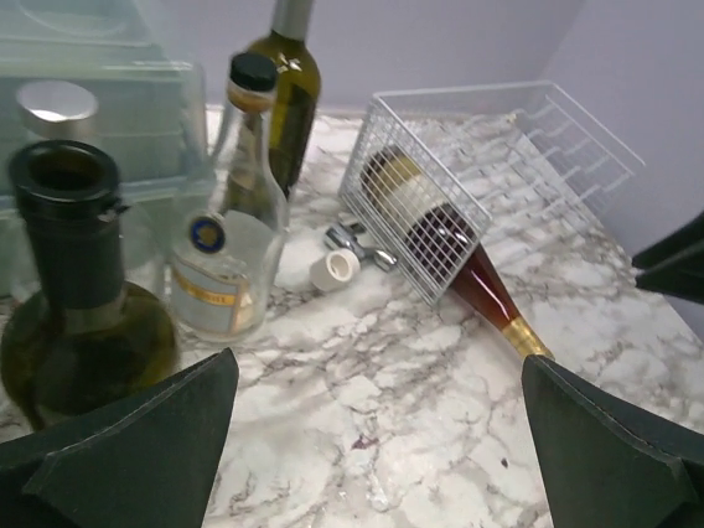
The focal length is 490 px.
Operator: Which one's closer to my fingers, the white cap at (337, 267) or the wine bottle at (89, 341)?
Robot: The wine bottle
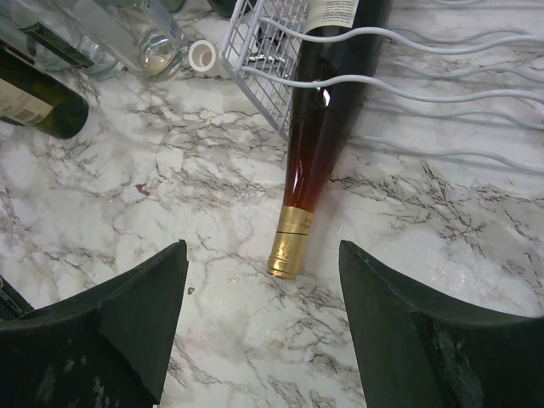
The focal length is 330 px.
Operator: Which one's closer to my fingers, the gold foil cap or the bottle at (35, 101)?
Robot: The gold foil cap
